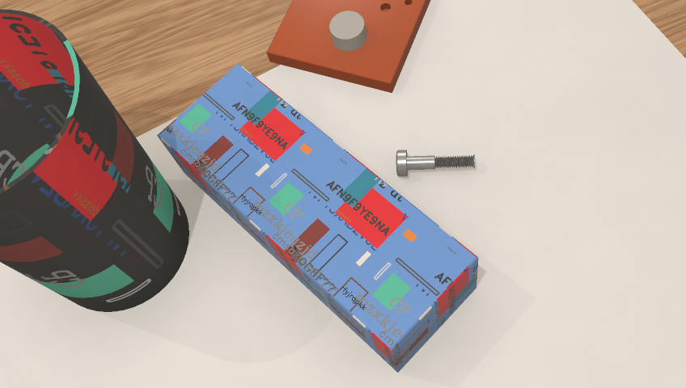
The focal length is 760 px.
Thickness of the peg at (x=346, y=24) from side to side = 2.1 cm
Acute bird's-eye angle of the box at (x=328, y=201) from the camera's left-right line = 45 deg
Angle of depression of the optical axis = 64 deg
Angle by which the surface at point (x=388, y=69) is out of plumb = 90 deg
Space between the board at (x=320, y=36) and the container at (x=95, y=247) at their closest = 10.4 cm
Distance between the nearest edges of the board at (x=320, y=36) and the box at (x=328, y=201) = 3.3 cm
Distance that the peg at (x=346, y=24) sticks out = 1.2 cm
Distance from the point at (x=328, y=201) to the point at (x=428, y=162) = 7.3 cm
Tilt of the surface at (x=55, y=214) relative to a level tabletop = 88 deg
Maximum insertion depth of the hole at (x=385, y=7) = 0.6 cm
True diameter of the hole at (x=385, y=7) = 0.7 cm
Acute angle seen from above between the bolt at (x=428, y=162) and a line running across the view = 2 deg
